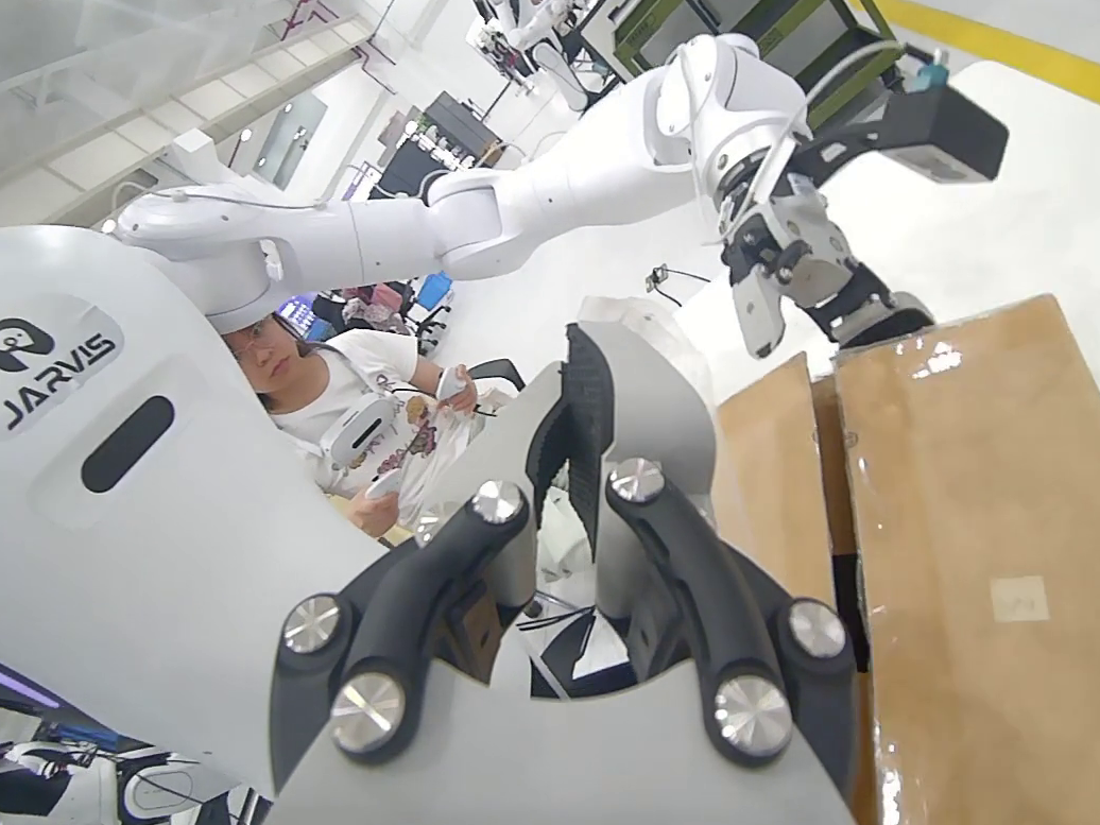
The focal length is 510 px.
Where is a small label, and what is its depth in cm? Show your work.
Pixel: (1019, 600)
Opposite edges: (991, 602), (1045, 597)
Size in the image = sqrt((1045 - 991)^2 + (602 - 597)^2) = 54 px
Actual size: about 2.1 cm
Depth = focal length * actual size / size in the image = 510 * 2.1 / 54 = 19.8 cm
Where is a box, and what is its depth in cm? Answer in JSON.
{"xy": [1048, 779], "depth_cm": 16.6}
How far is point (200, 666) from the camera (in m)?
0.319
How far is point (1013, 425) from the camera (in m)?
0.242
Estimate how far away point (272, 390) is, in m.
0.981
